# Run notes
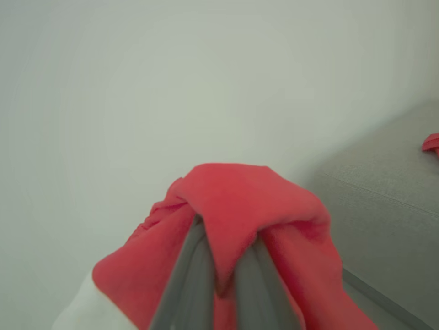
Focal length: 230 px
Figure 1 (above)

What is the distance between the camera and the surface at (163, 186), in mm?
approx. 450 mm
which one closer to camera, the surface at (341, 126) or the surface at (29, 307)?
the surface at (29, 307)
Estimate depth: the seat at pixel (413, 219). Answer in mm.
approx. 374 mm
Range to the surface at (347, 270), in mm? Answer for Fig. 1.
approx. 517 mm
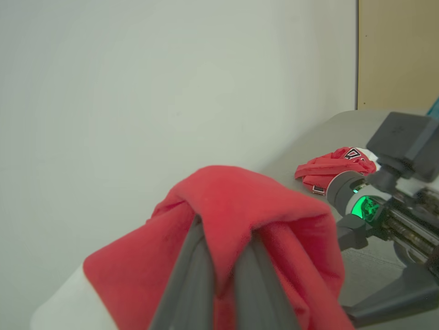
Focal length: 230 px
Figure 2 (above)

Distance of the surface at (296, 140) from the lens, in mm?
approx. 1029 mm
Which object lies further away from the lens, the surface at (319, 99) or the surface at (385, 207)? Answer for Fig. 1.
the surface at (319, 99)
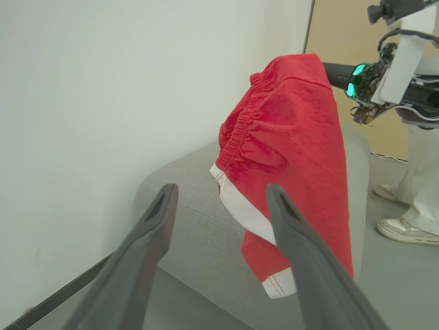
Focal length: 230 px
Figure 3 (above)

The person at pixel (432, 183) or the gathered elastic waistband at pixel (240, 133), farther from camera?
the person
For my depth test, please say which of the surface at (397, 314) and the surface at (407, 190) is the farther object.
the surface at (407, 190)
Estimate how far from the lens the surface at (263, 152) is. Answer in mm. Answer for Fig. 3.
approx. 235 mm
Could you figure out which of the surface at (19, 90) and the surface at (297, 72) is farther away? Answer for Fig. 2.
the surface at (297, 72)
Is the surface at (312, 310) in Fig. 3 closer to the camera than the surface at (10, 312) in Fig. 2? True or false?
true
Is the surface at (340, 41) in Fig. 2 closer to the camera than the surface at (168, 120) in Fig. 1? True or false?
false
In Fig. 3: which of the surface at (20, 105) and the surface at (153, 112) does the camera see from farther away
the surface at (153, 112)
